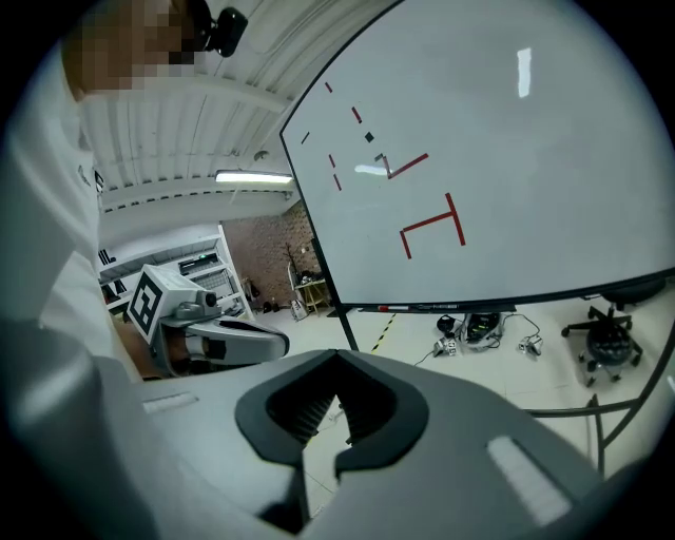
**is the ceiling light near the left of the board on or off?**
the ceiling light is on.

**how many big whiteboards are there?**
there's one big whiteboard.

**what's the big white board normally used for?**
writing and drawing on

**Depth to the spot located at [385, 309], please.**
507 mm

